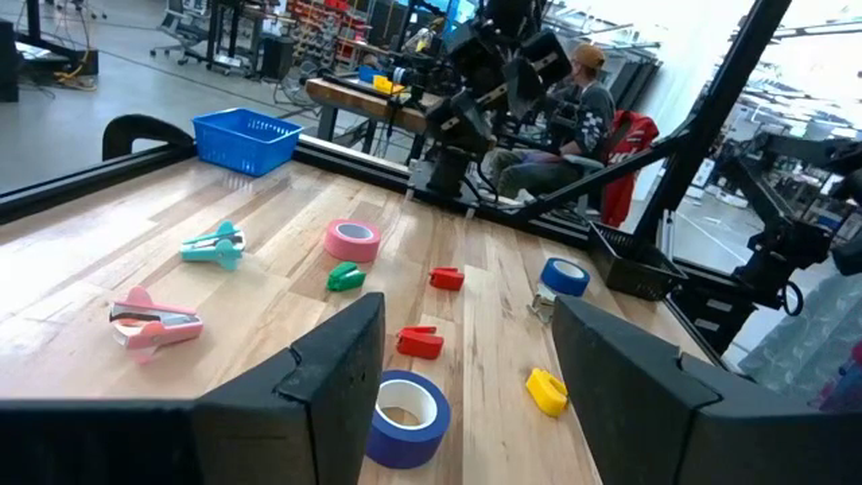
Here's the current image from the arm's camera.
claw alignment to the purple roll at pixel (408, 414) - 3 cm left, then 17 cm down
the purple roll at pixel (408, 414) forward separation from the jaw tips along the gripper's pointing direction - 16 cm
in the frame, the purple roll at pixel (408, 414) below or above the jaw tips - below
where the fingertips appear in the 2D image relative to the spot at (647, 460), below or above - above
